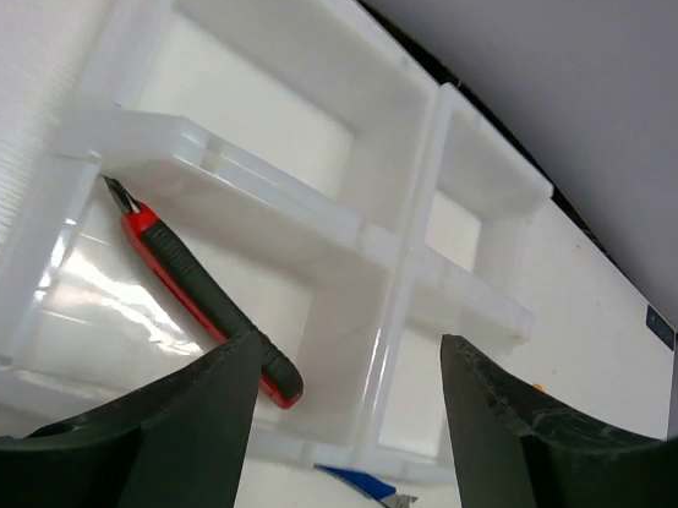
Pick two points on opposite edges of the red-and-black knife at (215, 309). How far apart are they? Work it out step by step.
Actual size ≈ 14.5 cm
Opposite edges: (112, 196), (297, 400)
Size in pixels = √((297 − 112)² + (400 − 196)²) = 275 px
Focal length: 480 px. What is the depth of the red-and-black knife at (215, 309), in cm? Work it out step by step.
Depth = focal length × actual size ÷ size in pixels = 480 × 14.5 ÷ 275 = 25.3 cm
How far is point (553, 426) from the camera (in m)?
0.077
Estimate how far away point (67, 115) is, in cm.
21.7
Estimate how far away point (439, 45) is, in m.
0.425
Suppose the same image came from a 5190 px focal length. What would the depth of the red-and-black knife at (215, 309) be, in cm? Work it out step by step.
Depth = focal length × actual size ÷ size in pixels = 5190 × 14.5 ÷ 275 = 273.7 cm
